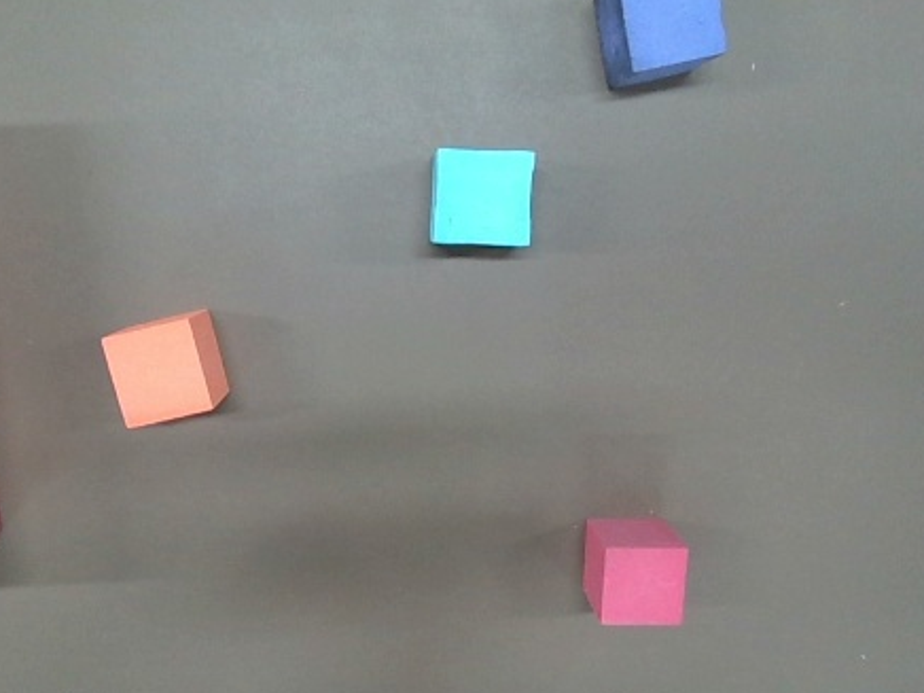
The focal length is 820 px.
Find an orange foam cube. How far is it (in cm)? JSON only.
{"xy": [168, 369], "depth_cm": 53.7}
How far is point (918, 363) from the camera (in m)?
0.60
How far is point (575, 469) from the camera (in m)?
0.62
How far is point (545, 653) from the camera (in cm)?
65.0
